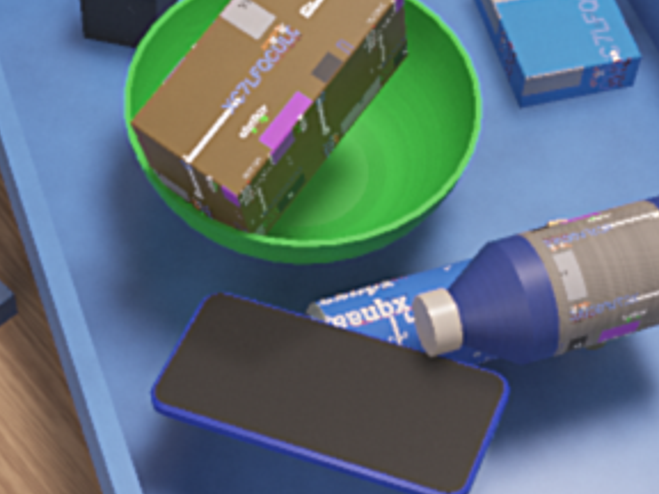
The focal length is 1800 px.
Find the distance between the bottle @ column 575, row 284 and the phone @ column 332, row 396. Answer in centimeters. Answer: 12.6 centimeters
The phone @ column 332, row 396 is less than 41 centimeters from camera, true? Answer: no
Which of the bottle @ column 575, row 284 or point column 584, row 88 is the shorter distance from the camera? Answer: the bottle @ column 575, row 284
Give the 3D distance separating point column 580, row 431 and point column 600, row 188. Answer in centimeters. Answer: 15.5 centimeters
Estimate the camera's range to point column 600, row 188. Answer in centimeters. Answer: 100.8 centimeters
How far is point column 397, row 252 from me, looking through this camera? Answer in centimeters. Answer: 97.9 centimeters
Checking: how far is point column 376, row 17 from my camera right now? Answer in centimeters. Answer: 87.3 centimeters
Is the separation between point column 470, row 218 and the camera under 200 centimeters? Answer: yes
